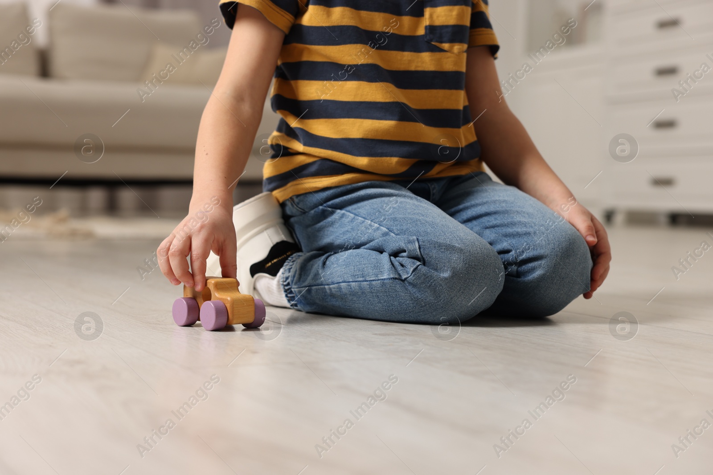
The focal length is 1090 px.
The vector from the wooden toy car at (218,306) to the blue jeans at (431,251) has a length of 0.219 metres.
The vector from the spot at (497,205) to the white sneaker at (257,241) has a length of 0.269 metres.
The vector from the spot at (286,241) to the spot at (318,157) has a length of 0.103 metres.
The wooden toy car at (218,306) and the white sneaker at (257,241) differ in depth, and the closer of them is the wooden toy car.
